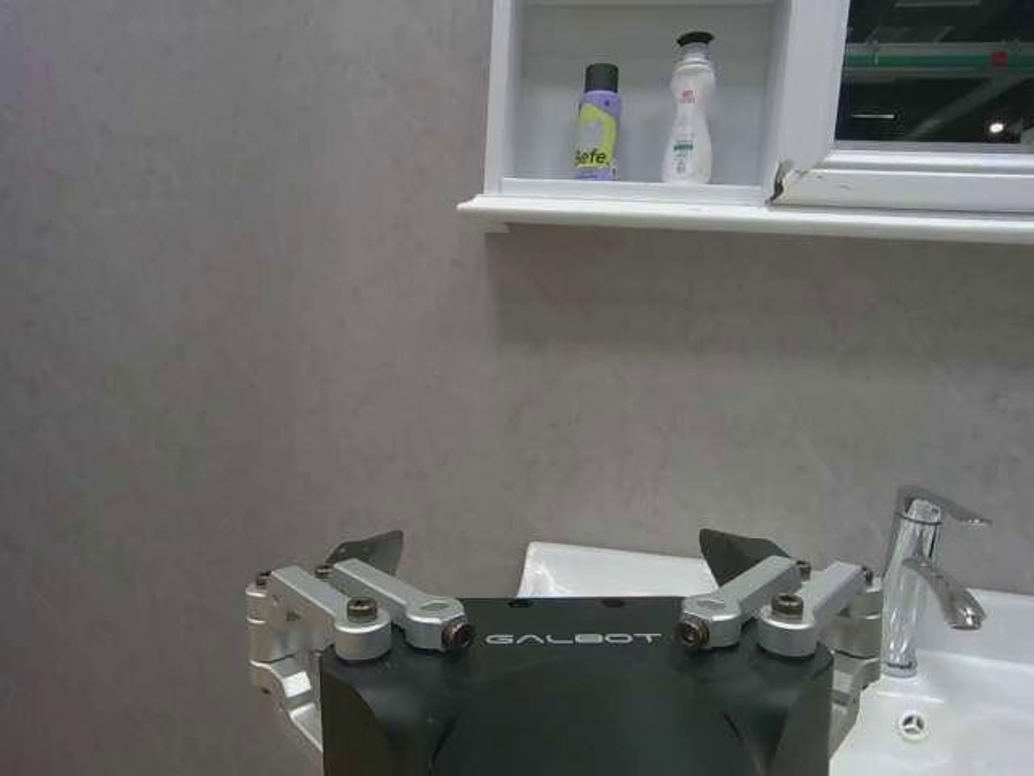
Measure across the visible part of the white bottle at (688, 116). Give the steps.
True size ~ 13.8 cm
Edges: (686, 183), (692, 33)
Size in pixels = sqrt((692 - 686)**2 + (183 - 33)**2) = 150 px
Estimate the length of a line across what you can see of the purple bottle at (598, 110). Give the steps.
True size ~ 11.1 cm
Edges: (594, 178), (602, 63)
Size in pixels = sqrt((602 - 594)**2 + (178 - 63)**2) = 115 px
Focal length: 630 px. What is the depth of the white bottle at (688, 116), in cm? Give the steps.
Distance from the camera = focal length * true size / size in pixels = 630 * 13.8 / 150 = 58.0 cm
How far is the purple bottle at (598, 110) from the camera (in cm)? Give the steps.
Distance from the camera = focal length * true size / size in pixels = 630 * 11.1 / 115 = 60.8 cm
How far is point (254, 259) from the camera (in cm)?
74.7
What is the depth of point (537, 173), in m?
0.683
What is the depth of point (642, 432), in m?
0.710
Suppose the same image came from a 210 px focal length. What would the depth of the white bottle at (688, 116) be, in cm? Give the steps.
Distance from the camera = focal length * true size / size in pixels = 210 * 13.8 / 150 = 19.3 cm
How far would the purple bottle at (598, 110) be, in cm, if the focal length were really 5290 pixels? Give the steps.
Distance from the camera = focal length * true size / size in pixels = 5290 * 11.1 / 115 = 510.6 cm
